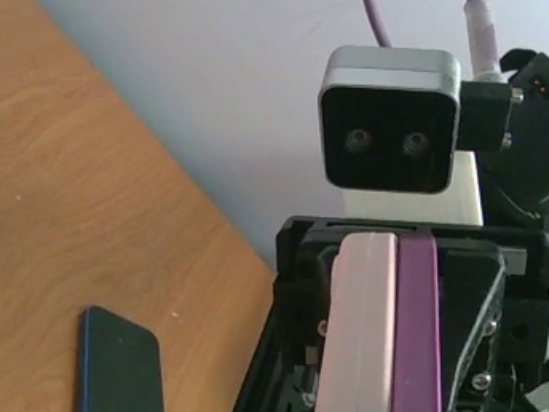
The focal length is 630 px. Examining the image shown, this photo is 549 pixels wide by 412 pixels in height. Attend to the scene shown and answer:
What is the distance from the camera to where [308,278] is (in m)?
0.22

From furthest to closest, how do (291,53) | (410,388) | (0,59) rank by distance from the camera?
(291,53) → (0,59) → (410,388)

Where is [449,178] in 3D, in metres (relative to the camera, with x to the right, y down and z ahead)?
(0.056, -0.009, 0.196)

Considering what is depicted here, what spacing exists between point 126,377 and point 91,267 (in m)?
0.10

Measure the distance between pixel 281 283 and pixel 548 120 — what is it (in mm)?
136

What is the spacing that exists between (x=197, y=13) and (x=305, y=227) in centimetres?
58.3

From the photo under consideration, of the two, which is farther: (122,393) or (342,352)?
(122,393)

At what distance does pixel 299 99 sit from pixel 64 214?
328mm

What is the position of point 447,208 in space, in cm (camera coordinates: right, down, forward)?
(6.2, 0.1, 21.8)

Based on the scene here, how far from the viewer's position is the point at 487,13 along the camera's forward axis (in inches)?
8.35

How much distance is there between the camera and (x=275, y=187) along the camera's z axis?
805 mm

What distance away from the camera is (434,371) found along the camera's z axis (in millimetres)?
91

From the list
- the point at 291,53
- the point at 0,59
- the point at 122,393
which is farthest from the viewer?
the point at 291,53

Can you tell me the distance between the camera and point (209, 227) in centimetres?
74.2

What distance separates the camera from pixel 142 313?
1.804 ft

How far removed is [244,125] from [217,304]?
243 millimetres

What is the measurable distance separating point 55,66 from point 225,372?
0.37 meters

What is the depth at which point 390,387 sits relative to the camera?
0.09 meters

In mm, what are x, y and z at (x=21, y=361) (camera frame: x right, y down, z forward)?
(-161, 100, 423)

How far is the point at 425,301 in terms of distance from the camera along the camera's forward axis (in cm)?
10.1

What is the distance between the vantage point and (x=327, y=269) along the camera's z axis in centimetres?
20.1

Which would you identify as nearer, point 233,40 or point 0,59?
point 0,59

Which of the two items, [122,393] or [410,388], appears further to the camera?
[122,393]
